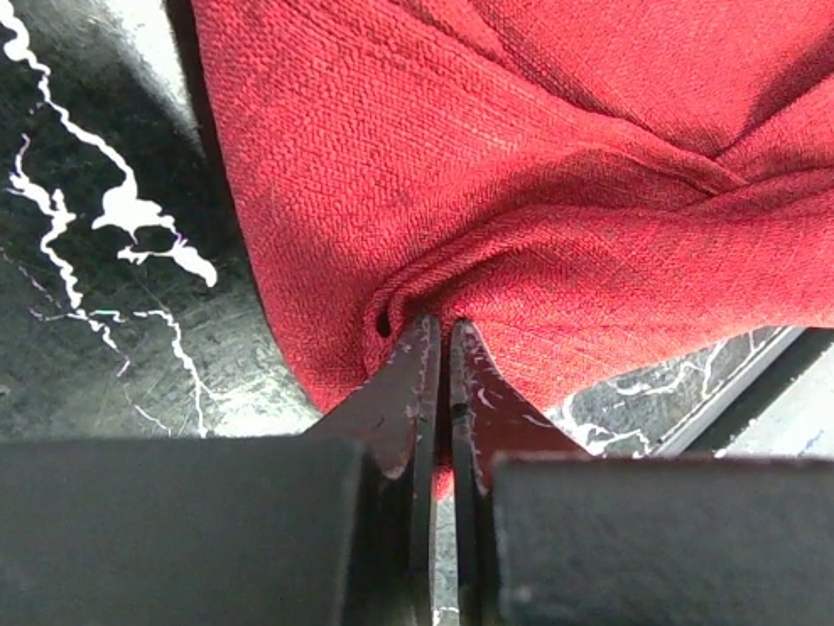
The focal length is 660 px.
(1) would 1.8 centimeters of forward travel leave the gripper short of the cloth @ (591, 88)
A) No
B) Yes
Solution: B)
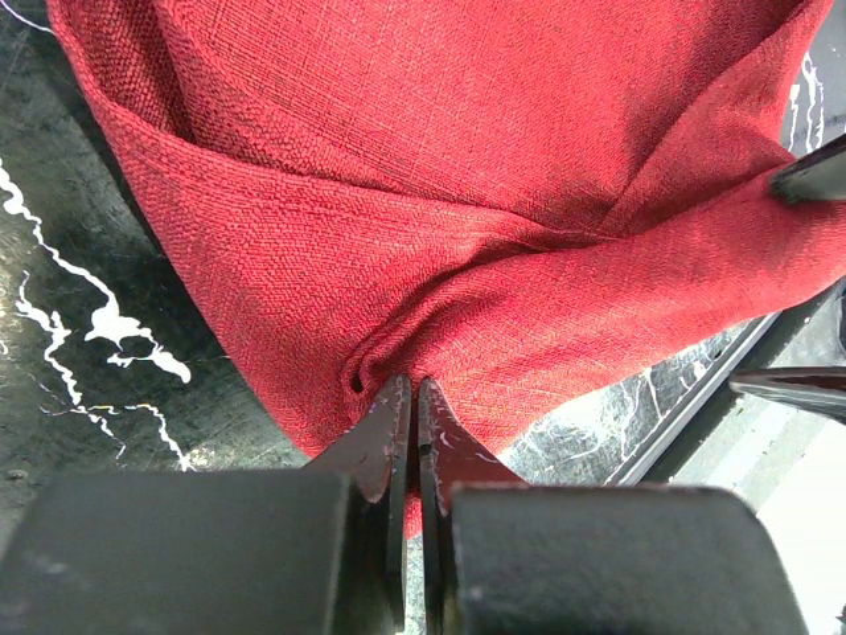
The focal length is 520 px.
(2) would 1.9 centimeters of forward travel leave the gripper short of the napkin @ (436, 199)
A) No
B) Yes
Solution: B)
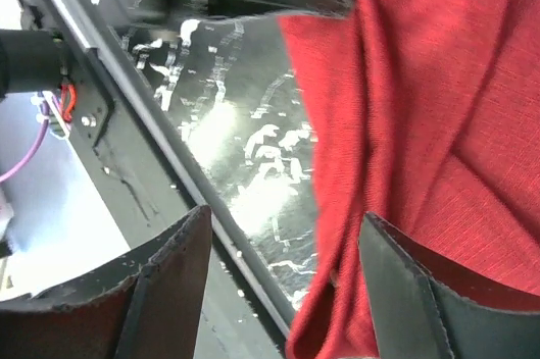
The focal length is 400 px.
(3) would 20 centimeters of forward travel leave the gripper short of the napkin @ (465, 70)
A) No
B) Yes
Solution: A)
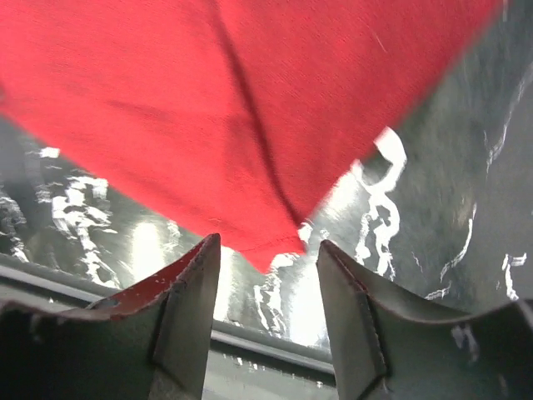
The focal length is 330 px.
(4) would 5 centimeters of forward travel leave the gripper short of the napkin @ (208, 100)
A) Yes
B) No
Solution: A)
